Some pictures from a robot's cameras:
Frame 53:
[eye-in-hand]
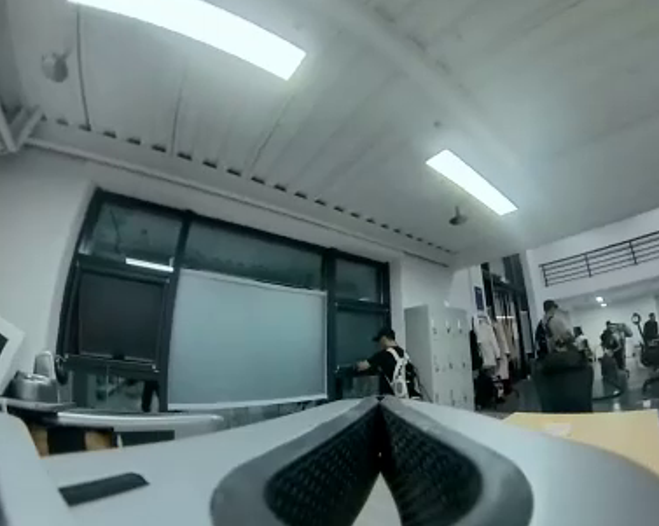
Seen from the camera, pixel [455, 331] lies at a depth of 302 cm.
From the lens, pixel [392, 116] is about 167 cm away.
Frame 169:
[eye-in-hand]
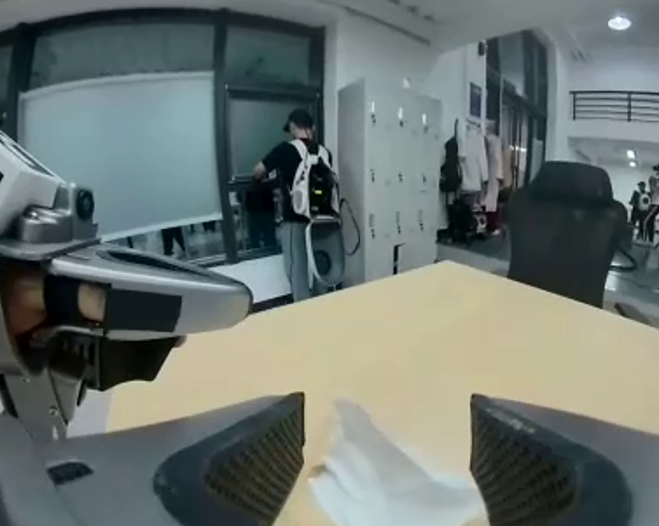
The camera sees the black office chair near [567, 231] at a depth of 77 cm.
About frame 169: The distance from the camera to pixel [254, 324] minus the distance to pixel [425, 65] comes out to -176 cm.
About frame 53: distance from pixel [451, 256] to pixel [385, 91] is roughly 312 cm
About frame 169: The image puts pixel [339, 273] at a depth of 190 cm.
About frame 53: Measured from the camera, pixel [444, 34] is 106 cm away.
